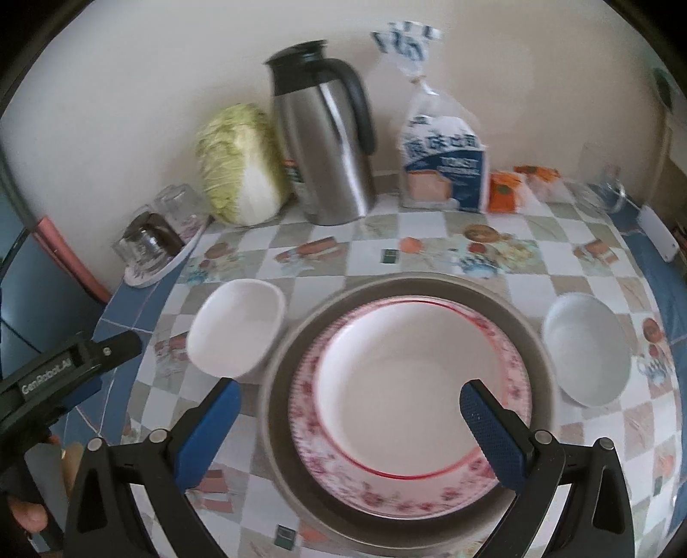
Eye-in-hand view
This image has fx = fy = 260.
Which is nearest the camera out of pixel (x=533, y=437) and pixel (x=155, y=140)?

pixel (x=533, y=437)

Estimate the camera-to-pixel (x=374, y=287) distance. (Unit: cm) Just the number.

24.6

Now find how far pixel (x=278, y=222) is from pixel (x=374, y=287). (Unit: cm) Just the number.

27.2

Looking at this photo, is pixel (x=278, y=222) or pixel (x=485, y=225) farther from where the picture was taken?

pixel (x=278, y=222)

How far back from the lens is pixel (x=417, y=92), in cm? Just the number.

26.4

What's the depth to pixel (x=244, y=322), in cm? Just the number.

31.2

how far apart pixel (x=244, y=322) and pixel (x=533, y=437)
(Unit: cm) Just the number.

31.5

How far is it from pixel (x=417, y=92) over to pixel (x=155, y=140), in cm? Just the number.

58.4

